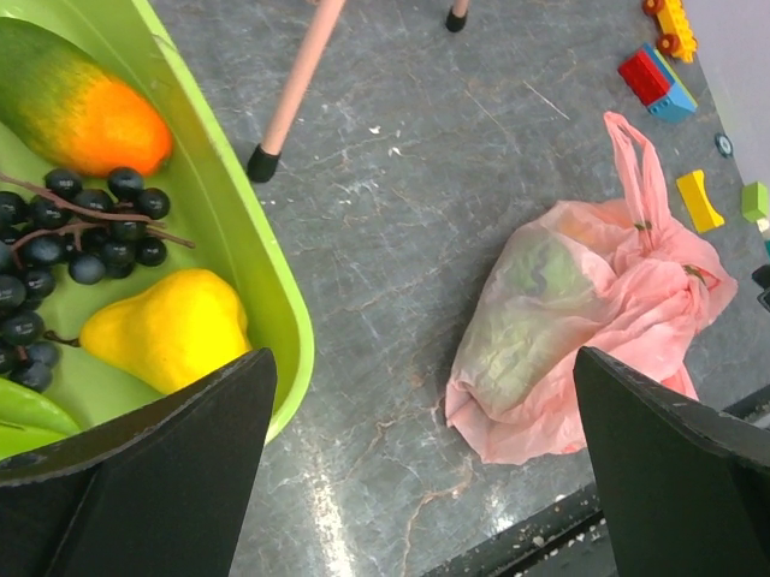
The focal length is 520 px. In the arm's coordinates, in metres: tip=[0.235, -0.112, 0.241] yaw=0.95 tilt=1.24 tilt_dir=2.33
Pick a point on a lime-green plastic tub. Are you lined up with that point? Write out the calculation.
Lime-green plastic tub: pixel (112, 27)
Where the gripper would land, going straight down: (256, 412)
Offset right in the picture: about -0.116 m
Offset up in the picture: about 0.218 m
Picture right, in the arm's axes = (cos(yaw), sin(yaw)) = (cos(0.95), sin(0.95)) = (0.582, 0.813)
Picture up, in the arm's axes = (-sin(yaw), cos(yaw)) = (-0.813, 0.582)
Move = offset right * picture right + offset up * picture up = -0.116 * (0.582, 0.813) + 0.218 * (-0.813, 0.582) = (-0.245, 0.033) m
Goal = tip + move = (0.235, -0.112) + (-0.245, 0.033) = (-0.010, -0.079) m
Distance to move = sqrt((-0.245)^2 + 0.033^2) = 0.247 m
Lined up (within 0.02 m)? 0.247 >= 0.02, so no
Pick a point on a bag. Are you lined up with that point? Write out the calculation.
Bag: pixel (608, 281)
Where the gripper would land, going straight down: (256, 412)
Offset right in the picture: about 0.235 m
Offset up in the picture: about 0.100 m
Picture right, in the arm's axes = (cos(yaw), sin(yaw)) = (cos(0.95), sin(0.95)) = (0.582, 0.813)
Picture up, in the arm's axes = (-sin(yaw), cos(yaw)) = (-0.813, 0.582)
Move = offset right * picture right + offset up * picture up = 0.235 * (0.582, 0.813) + 0.100 * (-0.813, 0.582) = (0.055, 0.249) m
Goal = tip + move = (0.235, -0.112) + (0.055, 0.249) = (0.290, 0.137) m
Distance to move = sqrt(0.055^2 + 0.249^2) = 0.255 m
Lined up (within 0.02 m)? 0.255 >= 0.02, so no
